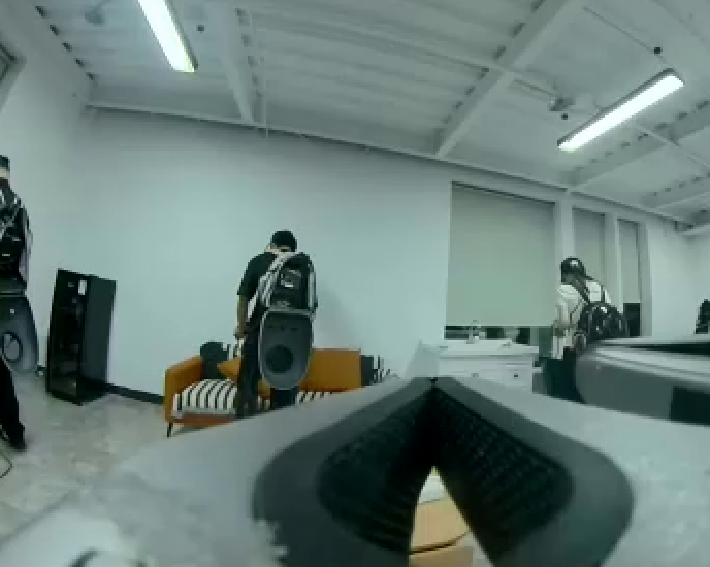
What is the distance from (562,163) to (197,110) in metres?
3.813

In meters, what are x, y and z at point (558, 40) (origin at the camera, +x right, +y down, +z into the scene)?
(1.197, -1.477, 1.269)

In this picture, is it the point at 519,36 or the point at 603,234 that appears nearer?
the point at 519,36

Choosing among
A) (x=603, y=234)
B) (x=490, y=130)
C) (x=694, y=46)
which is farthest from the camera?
(x=603, y=234)

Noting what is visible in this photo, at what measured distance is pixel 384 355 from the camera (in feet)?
9.386

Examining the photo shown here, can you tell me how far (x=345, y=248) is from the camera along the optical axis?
2862 mm

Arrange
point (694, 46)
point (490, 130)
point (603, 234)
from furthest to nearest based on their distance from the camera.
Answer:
point (603, 234)
point (490, 130)
point (694, 46)

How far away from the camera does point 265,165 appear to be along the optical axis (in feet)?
9.202

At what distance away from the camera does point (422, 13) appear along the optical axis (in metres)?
1.362

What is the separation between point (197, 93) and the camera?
8.333 feet

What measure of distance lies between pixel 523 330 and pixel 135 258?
12.872ft

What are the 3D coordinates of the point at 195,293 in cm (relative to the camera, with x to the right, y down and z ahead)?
(-140.1, 12.0, 272.4)

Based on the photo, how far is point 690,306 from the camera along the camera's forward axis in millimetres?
3312

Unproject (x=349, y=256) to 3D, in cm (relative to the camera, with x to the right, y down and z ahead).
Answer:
(-5.0, -23.9, 286.5)

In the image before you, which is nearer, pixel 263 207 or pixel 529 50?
pixel 529 50

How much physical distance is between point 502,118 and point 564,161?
113.1cm

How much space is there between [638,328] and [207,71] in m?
6.011

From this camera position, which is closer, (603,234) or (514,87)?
(514,87)

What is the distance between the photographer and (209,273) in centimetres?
273.8

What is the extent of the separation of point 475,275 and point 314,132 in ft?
7.047

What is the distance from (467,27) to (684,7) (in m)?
1.347

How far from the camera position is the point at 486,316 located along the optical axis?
10.159 feet

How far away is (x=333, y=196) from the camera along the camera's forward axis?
112.56 inches
